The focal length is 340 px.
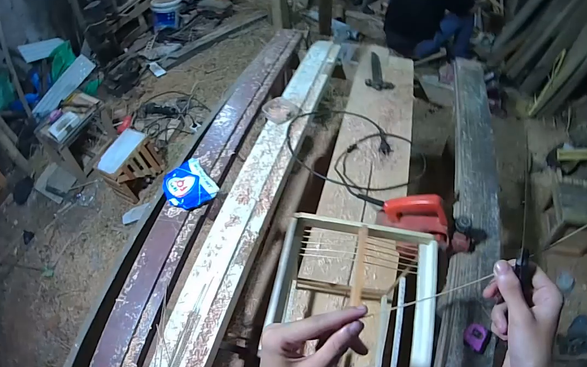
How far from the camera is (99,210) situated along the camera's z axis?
1696mm

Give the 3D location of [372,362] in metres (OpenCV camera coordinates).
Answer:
(0.174, 0.399, 0.658)

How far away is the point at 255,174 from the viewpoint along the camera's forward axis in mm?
992

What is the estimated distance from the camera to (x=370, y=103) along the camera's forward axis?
117.0cm

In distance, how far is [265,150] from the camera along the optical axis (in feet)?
3.44

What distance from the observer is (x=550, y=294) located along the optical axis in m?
0.24

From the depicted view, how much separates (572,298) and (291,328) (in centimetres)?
158.3

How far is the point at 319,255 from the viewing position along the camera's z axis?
2.722 ft

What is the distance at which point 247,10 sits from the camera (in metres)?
3.05

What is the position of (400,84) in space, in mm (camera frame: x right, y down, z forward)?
(417, -388, 1230)

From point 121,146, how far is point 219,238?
1022 mm

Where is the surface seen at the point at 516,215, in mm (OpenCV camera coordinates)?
(1153, 163, 1454)

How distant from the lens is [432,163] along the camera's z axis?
65.93 inches

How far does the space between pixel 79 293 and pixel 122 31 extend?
2.55 m

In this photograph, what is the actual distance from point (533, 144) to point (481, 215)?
1.30 m

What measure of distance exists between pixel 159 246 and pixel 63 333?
0.98 m

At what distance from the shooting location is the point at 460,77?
1.28m

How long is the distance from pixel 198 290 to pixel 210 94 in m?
1.80
